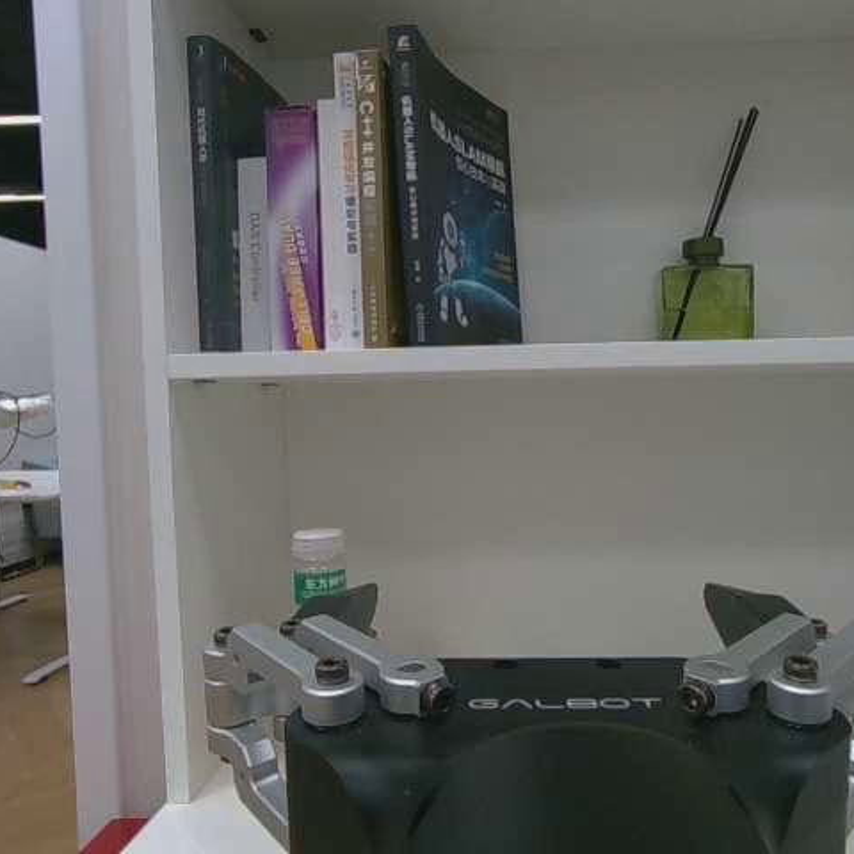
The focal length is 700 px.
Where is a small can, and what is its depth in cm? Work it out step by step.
Location: (319, 547)
Opposite edges: (295, 567), (346, 565)
Apparent size = sqrt((346 - 295)**2 + (567 - 565)**2) = 51 px
Actual size ~ 3.9 cm
Depth = focal length * actual size / apparent size = 700 * 3.9 / 51 = 53.5 cm
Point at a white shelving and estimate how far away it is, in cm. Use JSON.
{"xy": [774, 354], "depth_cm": 49.0}
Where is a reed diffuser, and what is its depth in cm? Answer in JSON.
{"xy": [707, 294], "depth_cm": 68.6}
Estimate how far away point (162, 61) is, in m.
0.514
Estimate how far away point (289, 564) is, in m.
0.754
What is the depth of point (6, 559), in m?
4.340
